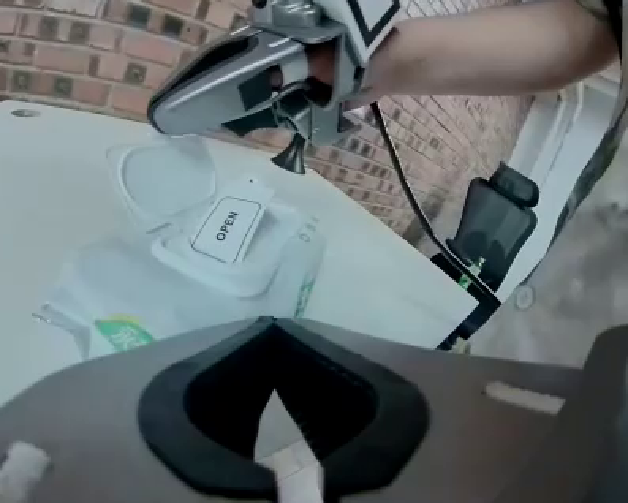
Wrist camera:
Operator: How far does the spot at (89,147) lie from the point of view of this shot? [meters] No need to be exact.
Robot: I'd estimate 0.22 m.
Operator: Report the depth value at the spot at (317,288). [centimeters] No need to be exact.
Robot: It's 24 cm away.
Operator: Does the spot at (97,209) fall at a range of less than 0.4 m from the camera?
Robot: yes
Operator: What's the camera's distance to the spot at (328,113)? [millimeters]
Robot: Close to 180 mm.
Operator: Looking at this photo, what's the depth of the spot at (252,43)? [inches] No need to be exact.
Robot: 5 in or so.
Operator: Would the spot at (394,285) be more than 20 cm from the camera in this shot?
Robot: yes
